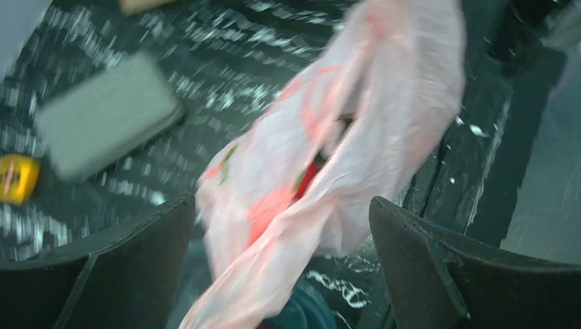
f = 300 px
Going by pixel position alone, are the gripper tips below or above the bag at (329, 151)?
below
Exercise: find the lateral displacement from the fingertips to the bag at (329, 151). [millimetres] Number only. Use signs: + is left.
-43
